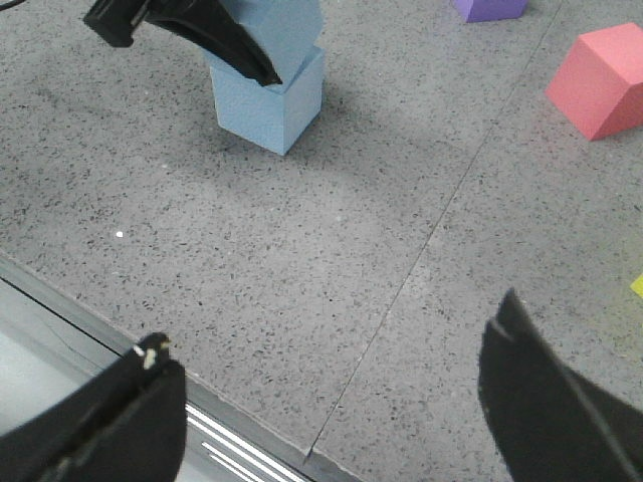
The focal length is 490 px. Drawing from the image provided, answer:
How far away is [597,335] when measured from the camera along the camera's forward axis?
1.038 ft

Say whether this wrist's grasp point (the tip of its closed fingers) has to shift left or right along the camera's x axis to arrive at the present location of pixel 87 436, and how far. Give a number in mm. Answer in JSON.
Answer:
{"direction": "left", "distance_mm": 38}

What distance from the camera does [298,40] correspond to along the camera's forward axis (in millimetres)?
319

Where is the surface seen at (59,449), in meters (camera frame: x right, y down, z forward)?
(-0.036, 0.031, 0.070)

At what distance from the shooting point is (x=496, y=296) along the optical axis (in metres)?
0.33

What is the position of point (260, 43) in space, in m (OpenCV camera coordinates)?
(-0.033, -0.108, 0.289)

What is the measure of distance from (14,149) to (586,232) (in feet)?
1.37

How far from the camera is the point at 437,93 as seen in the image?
1.415 ft

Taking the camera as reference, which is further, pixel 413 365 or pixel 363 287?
pixel 363 287

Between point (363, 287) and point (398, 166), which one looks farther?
point (398, 166)

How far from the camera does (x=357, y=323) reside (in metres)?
0.31

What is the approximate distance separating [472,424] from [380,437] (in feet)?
0.18

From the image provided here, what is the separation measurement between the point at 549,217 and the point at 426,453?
196 mm

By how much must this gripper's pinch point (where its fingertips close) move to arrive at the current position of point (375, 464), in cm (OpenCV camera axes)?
(2.7, 9.3, 14.8)

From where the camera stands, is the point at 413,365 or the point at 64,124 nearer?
the point at 413,365

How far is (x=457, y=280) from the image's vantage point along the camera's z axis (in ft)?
1.08

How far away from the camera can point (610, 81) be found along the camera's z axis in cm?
37.8

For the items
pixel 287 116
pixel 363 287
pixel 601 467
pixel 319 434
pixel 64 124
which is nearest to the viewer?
pixel 601 467

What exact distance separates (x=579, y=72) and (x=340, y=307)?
0.28 meters

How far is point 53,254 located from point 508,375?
30.2 centimetres

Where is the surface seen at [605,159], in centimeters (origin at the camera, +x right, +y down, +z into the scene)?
(23.1, -5.7, 40.3)

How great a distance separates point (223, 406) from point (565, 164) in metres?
0.31

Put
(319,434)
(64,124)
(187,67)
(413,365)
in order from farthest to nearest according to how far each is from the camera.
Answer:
1. (187,67)
2. (64,124)
3. (413,365)
4. (319,434)

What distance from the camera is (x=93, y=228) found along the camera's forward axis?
331 millimetres

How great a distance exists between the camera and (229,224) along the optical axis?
1.119 ft

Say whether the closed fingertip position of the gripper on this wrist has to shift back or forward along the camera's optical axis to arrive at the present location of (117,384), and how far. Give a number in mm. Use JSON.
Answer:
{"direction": "back", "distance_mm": 27}

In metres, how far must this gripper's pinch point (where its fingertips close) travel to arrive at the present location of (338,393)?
0.18
